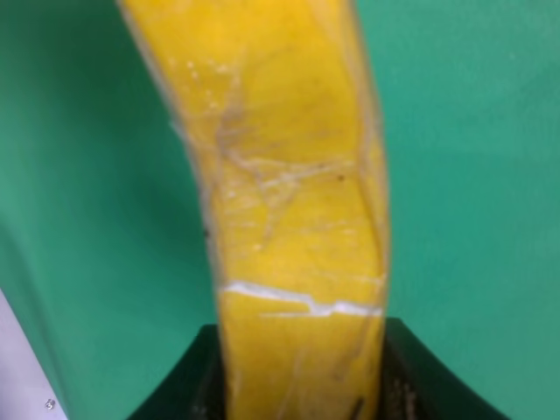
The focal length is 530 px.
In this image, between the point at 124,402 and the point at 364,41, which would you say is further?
the point at 124,402

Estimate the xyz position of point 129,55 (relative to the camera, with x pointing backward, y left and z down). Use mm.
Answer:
(-277, 78, -80)

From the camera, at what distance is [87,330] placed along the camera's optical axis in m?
0.30

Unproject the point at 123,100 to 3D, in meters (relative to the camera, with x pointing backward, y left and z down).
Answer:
(-0.280, 0.083, -0.058)

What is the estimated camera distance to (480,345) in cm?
30.8

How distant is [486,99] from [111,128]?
199 millimetres

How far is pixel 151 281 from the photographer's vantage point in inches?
11.72

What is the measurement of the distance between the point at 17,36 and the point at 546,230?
299 mm

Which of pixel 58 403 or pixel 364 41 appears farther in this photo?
pixel 58 403

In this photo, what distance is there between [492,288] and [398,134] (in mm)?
103

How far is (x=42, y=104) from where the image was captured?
0.28 metres

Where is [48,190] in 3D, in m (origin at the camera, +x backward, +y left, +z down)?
(-0.288, 0.125, -0.011)

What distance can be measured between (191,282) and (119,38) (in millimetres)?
134

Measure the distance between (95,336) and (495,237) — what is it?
230 millimetres

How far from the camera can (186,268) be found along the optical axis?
0.974ft

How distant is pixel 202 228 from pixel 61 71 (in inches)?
4.28

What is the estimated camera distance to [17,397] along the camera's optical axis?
31.1cm

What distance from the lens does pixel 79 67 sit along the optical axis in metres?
0.28

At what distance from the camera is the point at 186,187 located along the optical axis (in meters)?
0.29

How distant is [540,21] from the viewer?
0.28 m

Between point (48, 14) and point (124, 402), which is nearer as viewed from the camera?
point (48, 14)
